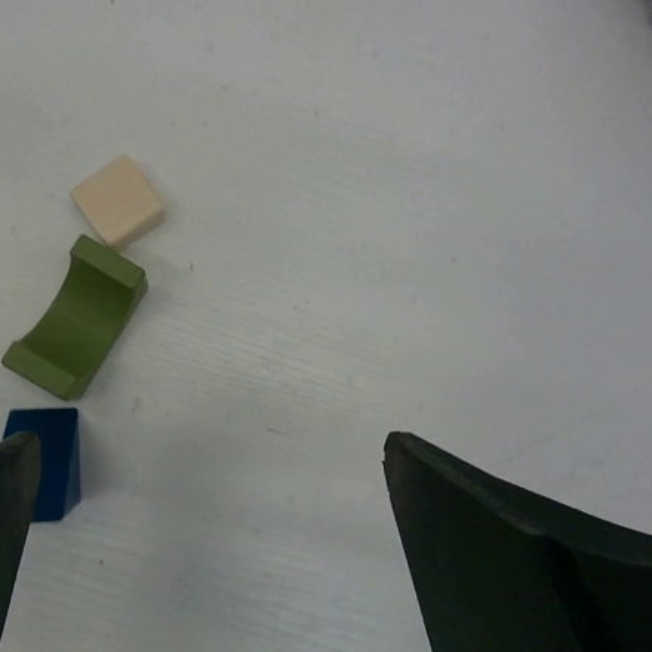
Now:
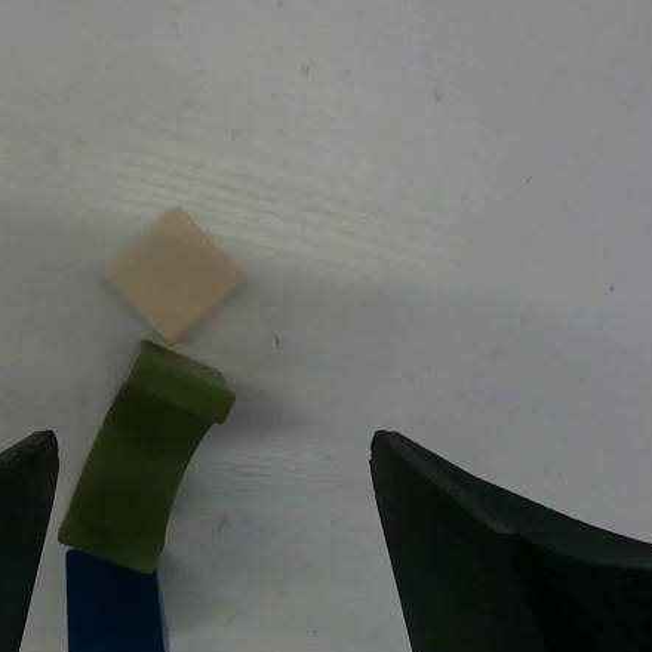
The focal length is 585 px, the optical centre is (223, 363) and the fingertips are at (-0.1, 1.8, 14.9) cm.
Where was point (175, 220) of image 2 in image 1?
[122, 162]
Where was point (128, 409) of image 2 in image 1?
[70, 273]
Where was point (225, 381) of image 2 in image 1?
[146, 276]
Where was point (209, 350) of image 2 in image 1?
[138, 259]
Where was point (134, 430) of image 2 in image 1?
[76, 294]
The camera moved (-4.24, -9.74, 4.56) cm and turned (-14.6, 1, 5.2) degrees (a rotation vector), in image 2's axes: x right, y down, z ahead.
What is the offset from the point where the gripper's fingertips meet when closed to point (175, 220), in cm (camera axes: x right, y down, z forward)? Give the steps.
Match in image 1: (122, 162)
Lens distortion: small
Without the rotation = (122, 162) rotated by (14.6, -1, -5.2) degrees = (70, -13)
Disparity in y = -13 - 220 = -233 px
Pixels from centre = -13 - 363 = -376 px
Depth = (focal length · move down - pixels from centre · move ahead) / disparity = (585 · (-9.74) - (-376) · 4.56) / (-233) = (-5697.9 - (-1714.56)) / (-233) = -3983.34 / (-233) = 17.1 cm
Right of the camera = (x - centre x) · depth / focal length = (175 - 223) · 17.1 / 585 = -1.4 cm
Down from the camera = (y - centre y) · depth / focal length = (220 - 363) · 17.1 / 585 = -4.2 cm
Offset = (right, down, depth) - fingertips = (-1.4, -4.2, 17.1) - (-0.1, 1.8, 14.9) = (-1.3, -6.0, 2.2) cm
Between the fingers? no
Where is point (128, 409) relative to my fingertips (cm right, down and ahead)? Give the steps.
Match in image 1: (70, 273)
Lens distortion: small
Without the rotation = (70, 273) rotated by (14.6, -1, -5.2) degrees = (32, 126)
Disparity in y = 126 - 409 = -283 px
Pixels from centre = 126 - 363 = -237 px
Depth = (focal length · move down - pixels from centre · move ahead) / disparity = (585 · (-9.74) - (-237) · 4.56) / (-283) = (-5697.9 - (-1080.72)) / (-283) = -4617.18 / (-283) = 16.3 cm
Right of the camera = (x - centre x) · depth / focal length = (128 - 223) · 16.3 / 585 = -2.6 cm
Down from the camera = (y - centre y) · depth / focal length = (409 - 363) · 16.3 / 585 = 1.3 cm
Offset = (right, down, depth) - fingertips = (-2.6, 1.3, 16.3) - (-0.1, 1.8, 14.9) = (-2.5, -0.5, 1.4) cm
Between the fingers? maybe
